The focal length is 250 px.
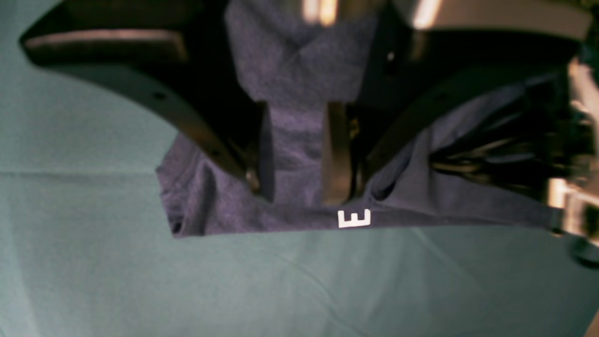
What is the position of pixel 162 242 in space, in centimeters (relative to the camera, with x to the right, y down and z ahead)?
(-13.3, 7.1, 24.7)

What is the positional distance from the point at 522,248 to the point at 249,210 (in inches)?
15.37

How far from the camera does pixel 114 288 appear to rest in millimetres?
251

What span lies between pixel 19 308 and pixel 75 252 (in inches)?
3.78

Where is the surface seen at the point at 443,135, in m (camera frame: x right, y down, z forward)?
(0.149, -0.035, 0.262)

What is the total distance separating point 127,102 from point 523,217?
469 millimetres

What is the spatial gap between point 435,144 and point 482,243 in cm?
17.6

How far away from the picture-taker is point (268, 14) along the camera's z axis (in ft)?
0.671

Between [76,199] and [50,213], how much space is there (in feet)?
0.085

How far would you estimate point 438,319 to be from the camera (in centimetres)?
36.7

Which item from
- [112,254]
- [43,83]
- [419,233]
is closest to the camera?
[43,83]

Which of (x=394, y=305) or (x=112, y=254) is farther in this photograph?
(x=394, y=305)

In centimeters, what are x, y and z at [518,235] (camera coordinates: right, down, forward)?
(30.2, 9.2, 35.1)

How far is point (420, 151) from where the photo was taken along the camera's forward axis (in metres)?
0.263

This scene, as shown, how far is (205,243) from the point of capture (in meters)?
0.257

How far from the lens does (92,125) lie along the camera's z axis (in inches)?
8.11

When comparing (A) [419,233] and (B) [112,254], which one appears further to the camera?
(A) [419,233]

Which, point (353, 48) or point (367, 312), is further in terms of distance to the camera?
point (367, 312)

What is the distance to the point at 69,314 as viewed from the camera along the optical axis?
248mm

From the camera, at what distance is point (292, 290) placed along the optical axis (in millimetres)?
298

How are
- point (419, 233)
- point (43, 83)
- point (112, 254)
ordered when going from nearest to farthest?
1. point (43, 83)
2. point (112, 254)
3. point (419, 233)

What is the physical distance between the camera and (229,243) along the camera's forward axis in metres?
0.263

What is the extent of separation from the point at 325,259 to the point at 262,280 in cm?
7.5
